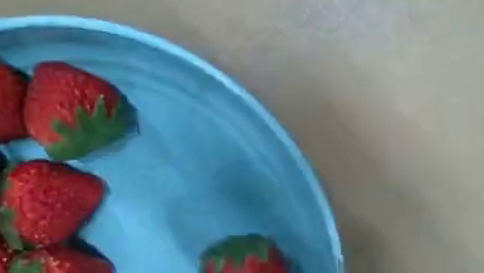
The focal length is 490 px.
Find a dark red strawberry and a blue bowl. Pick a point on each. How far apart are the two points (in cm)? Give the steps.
Dark red strawberry: at (49, 199), depth: about 16.8 cm
Blue bowl: at (210, 169), depth: about 18.9 cm
Offset across the image: about 5.4 cm
Depth offset = 18.9 - 16.8 = 2.1 cm
Distance = sqrt(offset across the image^2 + depth offset^2) = sqrt(5.4^2 + 2.1^2) = 5.8 cm
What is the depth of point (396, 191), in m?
0.193
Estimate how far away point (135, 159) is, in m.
0.189
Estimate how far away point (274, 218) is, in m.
0.191
